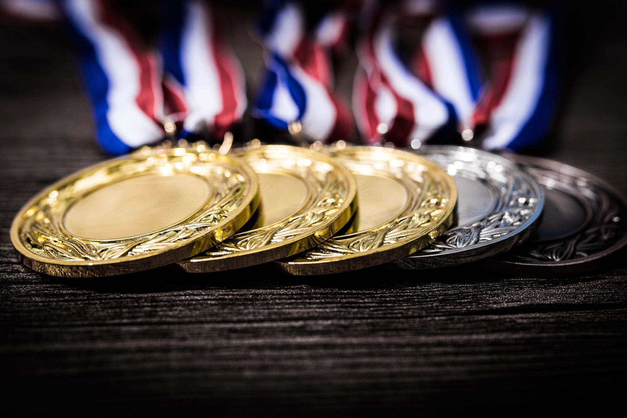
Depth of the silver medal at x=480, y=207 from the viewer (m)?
0.208 meters

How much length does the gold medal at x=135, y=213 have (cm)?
7.1 centimeters

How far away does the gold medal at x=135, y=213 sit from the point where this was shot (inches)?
8.0 inches

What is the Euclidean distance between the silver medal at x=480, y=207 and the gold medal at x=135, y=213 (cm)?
9.9 centimeters

